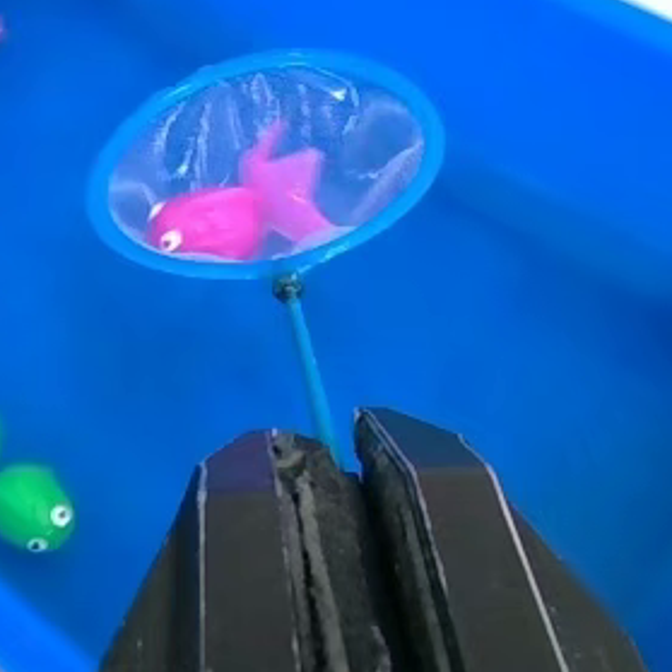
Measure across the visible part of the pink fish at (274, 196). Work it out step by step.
Real span ≈ 3.5 cm
Edges: (193, 254), (322, 162)
Span in pixels = sqrt((322 - 193)^2 + (254 - 162)^2) = 158 px
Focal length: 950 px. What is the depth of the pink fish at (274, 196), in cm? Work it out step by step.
Depth = focal length * real span / span in pixels = 950 * 3.5 / 158 = 21.0 cm
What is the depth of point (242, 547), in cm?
6.8
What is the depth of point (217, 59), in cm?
29.1
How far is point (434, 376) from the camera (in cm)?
23.3
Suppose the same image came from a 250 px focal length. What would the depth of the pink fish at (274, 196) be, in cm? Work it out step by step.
Depth = focal length * real span / span in pixels = 250 * 3.5 / 158 = 5.5 cm
